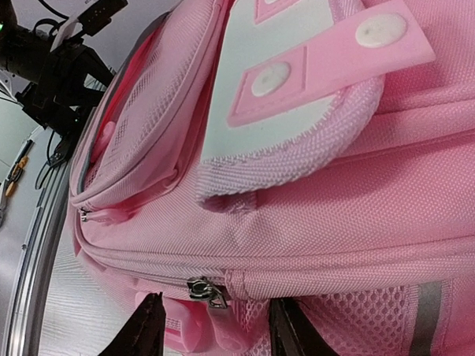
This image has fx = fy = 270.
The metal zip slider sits 1.0 cm from the gripper's fingertips.
